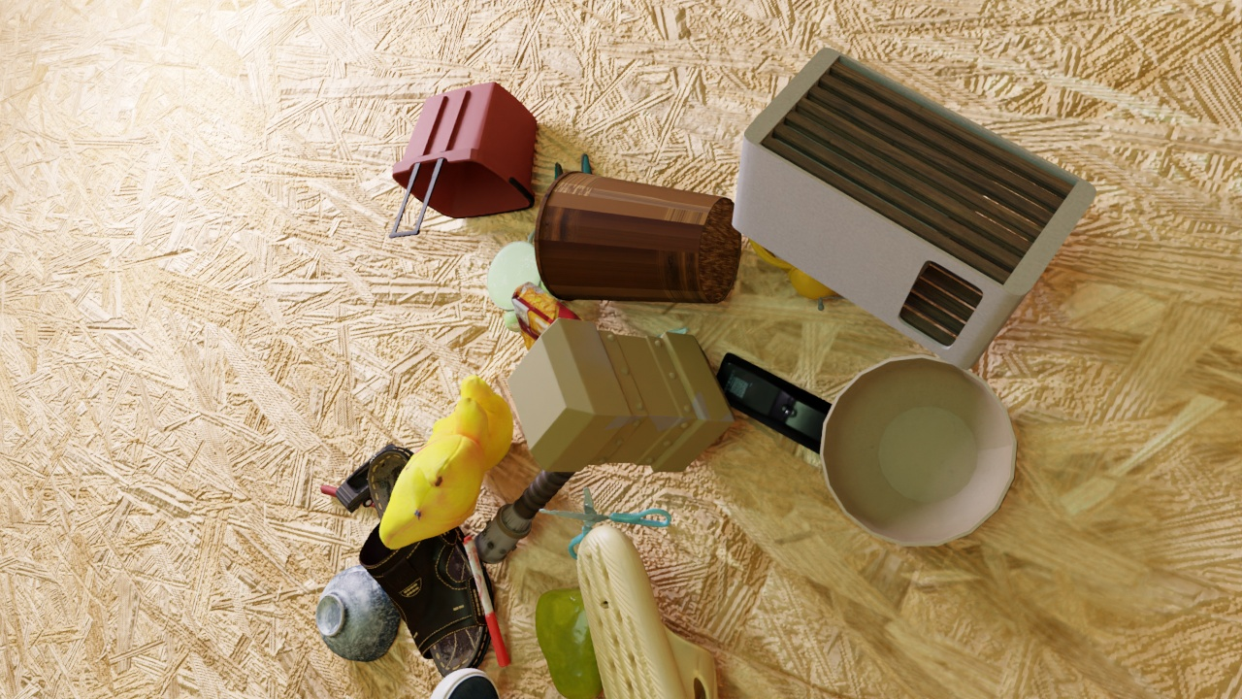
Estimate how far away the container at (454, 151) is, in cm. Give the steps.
Opposite edges: (389, 236), (533, 116)
Physical size across the line of sight ≈ 21.5 cm
Apparent size = √((533 − 389)² + (236 − 116)²) = 187 px
Focal length ≈ 890 px
Depth = focal length × physical size / apparent size = 890 × 21.5 / 187 = 102.3 cm
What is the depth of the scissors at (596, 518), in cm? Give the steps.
Opposite edges: (568, 550), (671, 514)
Physical size across the line of sight ≈ 10.4 cm
Apparent size = √((671 − 568)² + (550 − 514)²) = 109 px
Depth = focal length × physical size / apparent size = 890 × 10.4 / 109 = 84.9 cm
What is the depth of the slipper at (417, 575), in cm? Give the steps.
Opposite edges: (366, 478), (485, 656)
Physical size across the line of sight ≈ 23.5 cm
Apparent size = √((485 − 366)² + (656 − 478)²) = 214 px
Depth = focal length × physical size / apparent size = 890 × 23.5 / 214 = 97.7 cm
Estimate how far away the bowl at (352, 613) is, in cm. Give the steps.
Opposite edges: (328, 583), (384, 654)
Physical size across the line of sight ≈ 10.7 cm
Apparent size = √((384 − 328)² + (654 − 583)²) = 90 px
Depth = focal length × physical size / apparent size = 890 × 10.7 / 90 = 105.8 cm
